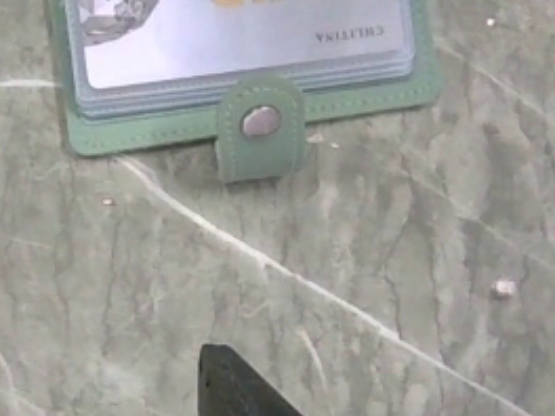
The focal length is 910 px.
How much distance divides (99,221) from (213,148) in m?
0.039

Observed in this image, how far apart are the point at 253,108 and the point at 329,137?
1.19 inches

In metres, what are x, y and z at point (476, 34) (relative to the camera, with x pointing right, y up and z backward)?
(0.054, 0.048, -0.274)

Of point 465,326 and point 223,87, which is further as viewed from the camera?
point 465,326

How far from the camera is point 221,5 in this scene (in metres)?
0.251

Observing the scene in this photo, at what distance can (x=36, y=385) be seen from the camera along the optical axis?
0.256 metres

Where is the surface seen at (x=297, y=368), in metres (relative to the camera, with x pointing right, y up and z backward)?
(0.005, -0.046, -0.267)

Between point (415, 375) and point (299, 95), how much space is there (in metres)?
0.090

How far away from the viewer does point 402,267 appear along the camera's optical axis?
0.890ft

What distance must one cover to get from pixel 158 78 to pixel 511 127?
10.2 centimetres

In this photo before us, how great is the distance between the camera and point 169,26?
24.9 centimetres

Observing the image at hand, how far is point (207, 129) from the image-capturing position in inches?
10.16

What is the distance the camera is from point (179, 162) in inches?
10.31

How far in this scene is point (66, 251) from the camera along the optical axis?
25.7cm

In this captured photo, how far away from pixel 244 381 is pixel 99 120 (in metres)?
0.147

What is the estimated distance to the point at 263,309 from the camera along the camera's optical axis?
0.266m

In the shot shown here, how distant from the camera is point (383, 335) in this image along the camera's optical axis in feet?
0.888

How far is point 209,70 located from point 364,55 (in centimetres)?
4.2

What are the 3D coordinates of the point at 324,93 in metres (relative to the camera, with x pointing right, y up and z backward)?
(0.012, 0.032, -0.262)
